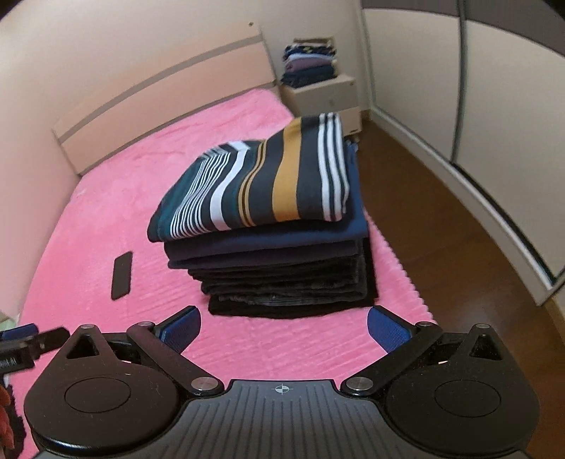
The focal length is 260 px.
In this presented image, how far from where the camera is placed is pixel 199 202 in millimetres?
394

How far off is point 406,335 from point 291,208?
27.2 centimetres

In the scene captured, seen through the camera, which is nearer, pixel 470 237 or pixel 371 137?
pixel 470 237

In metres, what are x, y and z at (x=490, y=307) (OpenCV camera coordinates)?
(0.990, 0.308, 0.902)

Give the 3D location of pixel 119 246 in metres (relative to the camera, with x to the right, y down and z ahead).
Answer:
(-0.617, 0.018, 0.869)

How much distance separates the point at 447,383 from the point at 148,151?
1.658m

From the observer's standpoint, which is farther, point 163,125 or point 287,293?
point 163,125

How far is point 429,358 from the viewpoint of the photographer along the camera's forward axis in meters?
0.070

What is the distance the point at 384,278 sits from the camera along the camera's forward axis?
0.549 m

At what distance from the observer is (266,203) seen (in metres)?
0.352

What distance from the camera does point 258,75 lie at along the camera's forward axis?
60.21 inches

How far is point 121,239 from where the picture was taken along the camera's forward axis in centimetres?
89.2

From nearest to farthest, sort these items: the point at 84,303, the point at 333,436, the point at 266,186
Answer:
1. the point at 333,436
2. the point at 266,186
3. the point at 84,303

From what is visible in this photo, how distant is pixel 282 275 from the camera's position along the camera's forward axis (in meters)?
0.481

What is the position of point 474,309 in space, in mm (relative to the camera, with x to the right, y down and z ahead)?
(898, 312, 929)

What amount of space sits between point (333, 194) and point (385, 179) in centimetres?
141.9

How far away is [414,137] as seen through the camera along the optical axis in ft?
5.273

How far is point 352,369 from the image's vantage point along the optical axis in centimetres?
45.0

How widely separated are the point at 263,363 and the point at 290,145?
432mm

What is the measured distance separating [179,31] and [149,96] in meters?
0.492

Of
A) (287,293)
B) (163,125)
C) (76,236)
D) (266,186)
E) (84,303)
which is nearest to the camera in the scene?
(266,186)

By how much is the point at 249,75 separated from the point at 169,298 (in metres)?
1.555
